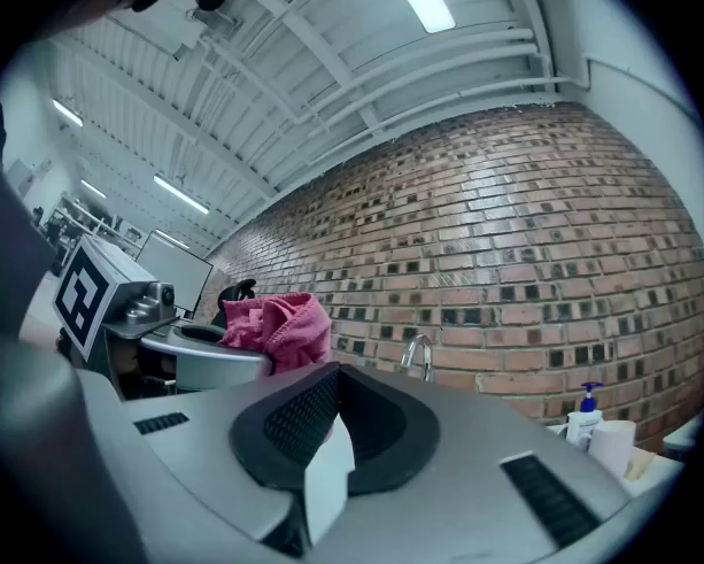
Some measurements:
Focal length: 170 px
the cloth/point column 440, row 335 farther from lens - point column 440, row 335
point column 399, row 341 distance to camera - 21.0 inches
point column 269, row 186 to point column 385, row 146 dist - 67.9 inches
